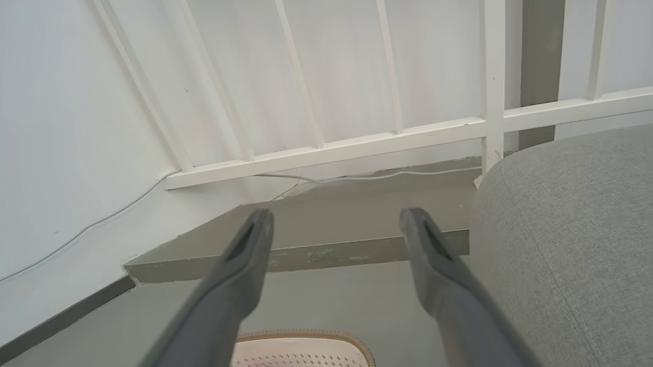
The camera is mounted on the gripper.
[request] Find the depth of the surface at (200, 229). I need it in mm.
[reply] About 1013 mm.
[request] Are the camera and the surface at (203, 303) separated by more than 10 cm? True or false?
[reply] False
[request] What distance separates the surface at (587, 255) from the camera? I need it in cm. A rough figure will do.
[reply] About 27 cm from the camera.
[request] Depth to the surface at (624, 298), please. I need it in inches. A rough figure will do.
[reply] 9 in.
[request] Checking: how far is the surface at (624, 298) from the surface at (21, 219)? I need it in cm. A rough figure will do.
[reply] Just about 110 cm.
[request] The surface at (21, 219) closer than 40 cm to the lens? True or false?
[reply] False
